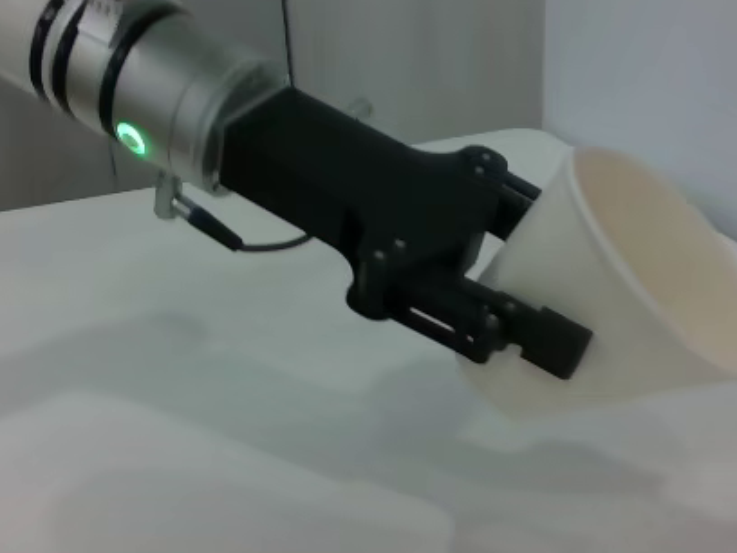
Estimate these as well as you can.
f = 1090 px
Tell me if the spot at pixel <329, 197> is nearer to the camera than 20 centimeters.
no
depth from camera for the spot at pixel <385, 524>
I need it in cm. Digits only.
46.2
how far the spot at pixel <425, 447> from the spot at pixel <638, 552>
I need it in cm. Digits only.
11.2
